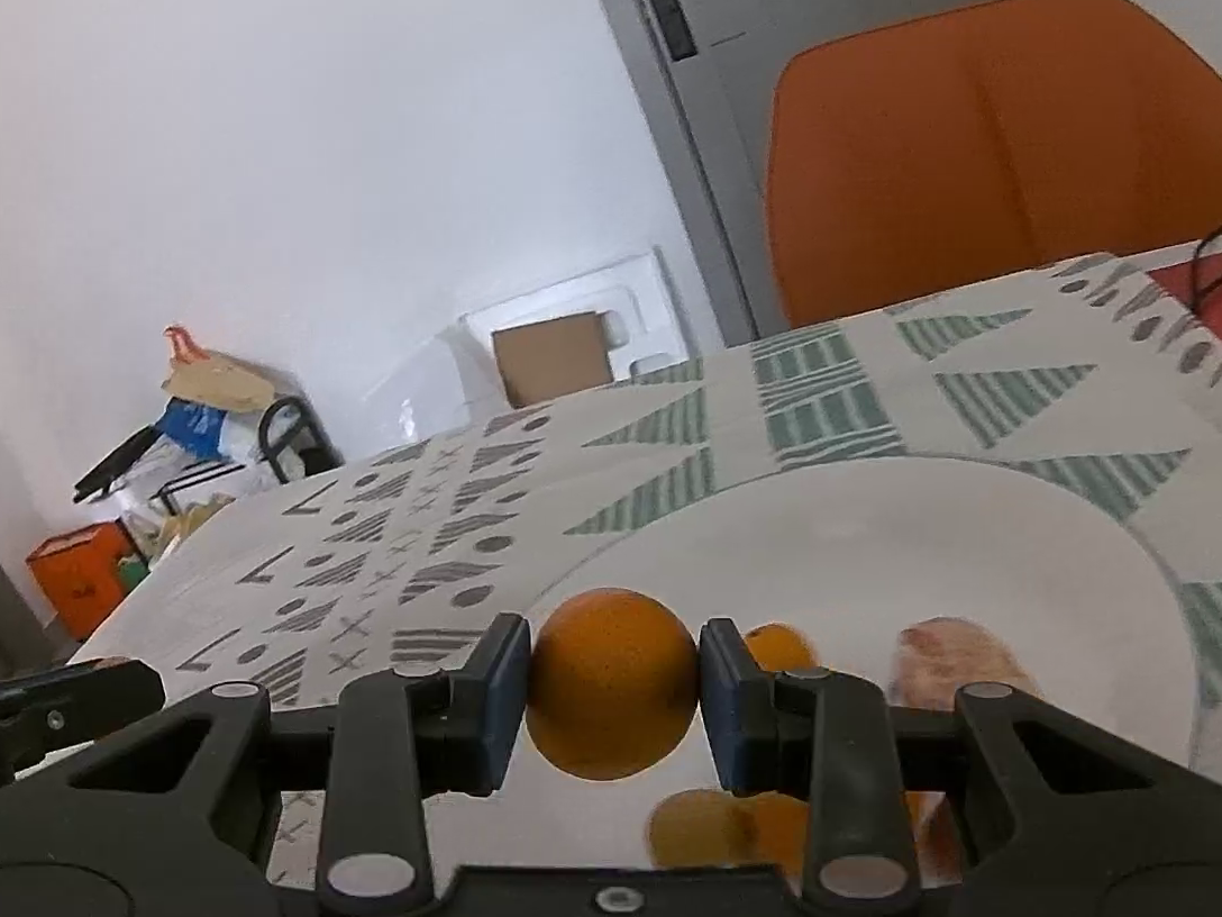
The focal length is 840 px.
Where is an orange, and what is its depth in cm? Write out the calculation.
Location: (617, 677)
Edge pixels: (612, 589), (612, 779)
Size in pixels = 779 - 589 = 190 px
Actual size ≈ 3.0 cm
Depth = focal length * actual size / size in pixels = 840 * 3.0 / 190 = 13.3 cm
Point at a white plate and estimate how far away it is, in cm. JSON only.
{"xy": [848, 551], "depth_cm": 26.8}
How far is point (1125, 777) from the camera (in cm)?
6.8
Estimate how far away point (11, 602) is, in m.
2.23
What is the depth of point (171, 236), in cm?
181.5
